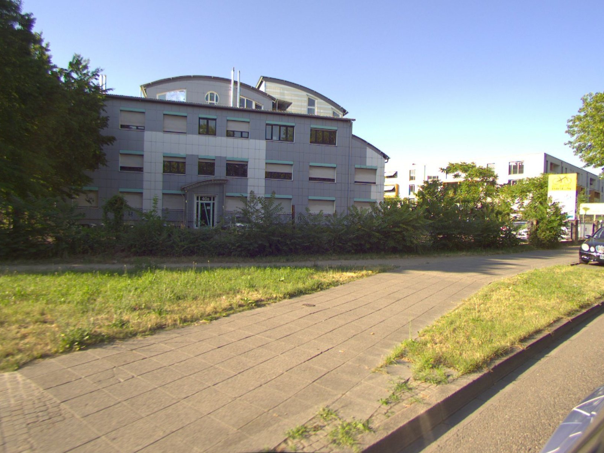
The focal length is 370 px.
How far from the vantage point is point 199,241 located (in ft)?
39.9

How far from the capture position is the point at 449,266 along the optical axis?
10.8m

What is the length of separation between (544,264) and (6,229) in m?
16.2

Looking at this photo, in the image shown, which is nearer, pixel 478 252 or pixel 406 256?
pixel 406 256

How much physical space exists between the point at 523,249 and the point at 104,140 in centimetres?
2787

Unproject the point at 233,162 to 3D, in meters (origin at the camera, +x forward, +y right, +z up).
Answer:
(33.05, -6.09, 5.50)

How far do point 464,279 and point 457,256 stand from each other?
552 centimetres

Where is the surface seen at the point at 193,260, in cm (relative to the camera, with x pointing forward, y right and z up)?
(1111, -326, -97)

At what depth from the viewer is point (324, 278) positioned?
7.81 m

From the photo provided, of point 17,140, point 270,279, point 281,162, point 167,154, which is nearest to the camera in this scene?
point 270,279

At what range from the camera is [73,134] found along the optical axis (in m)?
22.4

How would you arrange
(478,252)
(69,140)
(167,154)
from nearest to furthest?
(478,252), (69,140), (167,154)

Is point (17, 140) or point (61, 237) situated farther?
point (17, 140)

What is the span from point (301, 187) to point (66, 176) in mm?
18999

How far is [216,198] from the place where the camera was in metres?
32.6

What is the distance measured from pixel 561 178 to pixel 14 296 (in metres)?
34.6

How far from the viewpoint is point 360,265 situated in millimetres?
10069

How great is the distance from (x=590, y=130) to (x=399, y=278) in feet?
137

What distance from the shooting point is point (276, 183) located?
34055 mm

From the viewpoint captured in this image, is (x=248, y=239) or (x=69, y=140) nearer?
(x=248, y=239)

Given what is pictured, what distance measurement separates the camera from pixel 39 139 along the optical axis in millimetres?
18538

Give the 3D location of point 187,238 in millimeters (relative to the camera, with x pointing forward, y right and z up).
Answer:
(12379, -3858, -389)

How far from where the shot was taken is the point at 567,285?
811cm
